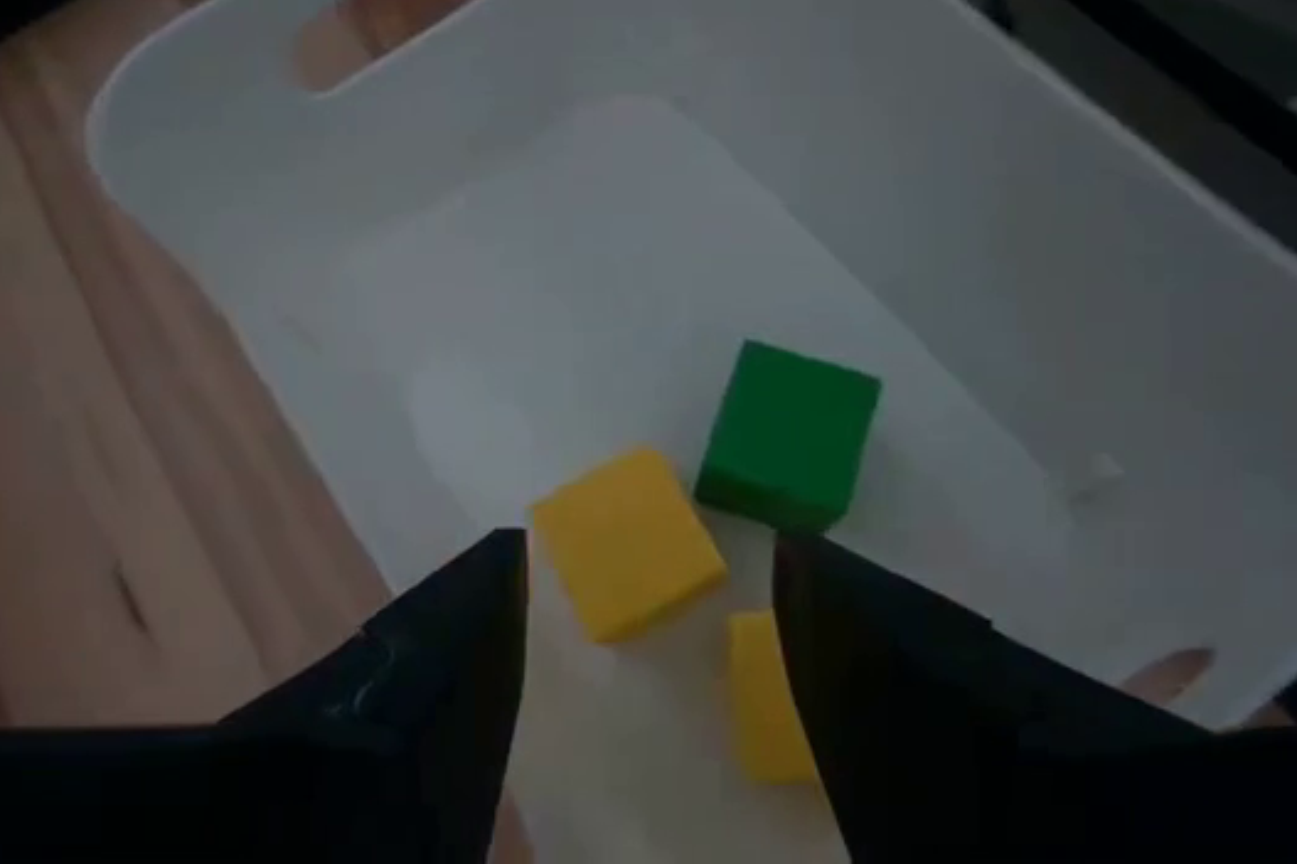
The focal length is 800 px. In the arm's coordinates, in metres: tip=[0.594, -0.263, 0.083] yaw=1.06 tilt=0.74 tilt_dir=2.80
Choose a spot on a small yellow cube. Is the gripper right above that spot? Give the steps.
Small yellow cube: at (618, 530)
Spot straight below the gripper: (673, 612)
Offset right in the picture ≈ -0.010 m
Offset up in the picture ≈ 0.016 m
Picture right, in the arm's axes = (cos(yaw), sin(yaw)) = (cos(1.06), sin(1.06)) = (0.489, 0.872)
Picture up, in the arm's axes = (-sin(yaw), cos(yaw)) = (-0.872, 0.489)
Move = offset right * picture right + offset up * picture up = -0.010 * (0.489, 0.872) + 0.016 * (-0.872, 0.489) = (-0.019, -0.001) m
Goal = tip + move = (0.594, -0.263) + (-0.019, -0.001) = (0.575, -0.264) m
Distance to move = sqrt((-0.019)^2 + (-0.001)^2) = 0.019 m
Lined up (within 0.02 m)? 0.019 < 0.02, so yes
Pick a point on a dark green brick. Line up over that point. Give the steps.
Dark green brick: at (788, 434)
Spot straight below the gripper: (673, 612)
Offset right in the picture ≈ 0.025 m
Offset up in the picture ≈ 0.035 m
Picture right, in the arm's axes = (cos(yaw), sin(yaw)) = (cos(1.06), sin(1.06)) = (0.489, 0.872)
Picture up, in the arm's axes = (-sin(yaw), cos(yaw)) = (-0.872, 0.489)
Move = offset right * picture right + offset up * picture up = 0.025 * (0.489, 0.872) + 0.035 * (-0.872, 0.489) = (-0.018, 0.039) m
Goal = tip + move = (0.594, -0.263) + (-0.018, 0.039) = (0.576, -0.224) m
Distance to move = sqrt((-0.018)^2 + 0.039^2) = 0.043 m
Already lined up (within 0.02 m)? 0.043 >= 0.02, so no
